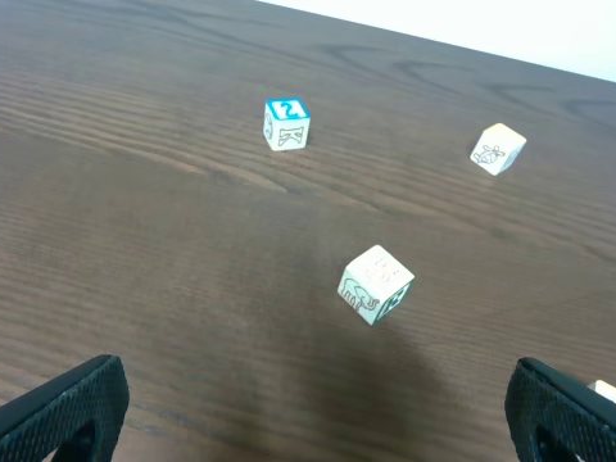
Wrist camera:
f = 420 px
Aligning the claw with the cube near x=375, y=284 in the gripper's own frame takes 4 centimetres right and 6 centimetres down.
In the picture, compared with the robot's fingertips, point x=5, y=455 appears lower.
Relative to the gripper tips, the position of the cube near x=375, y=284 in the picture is higher.
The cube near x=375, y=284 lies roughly 14 centimetres from the fingertips.
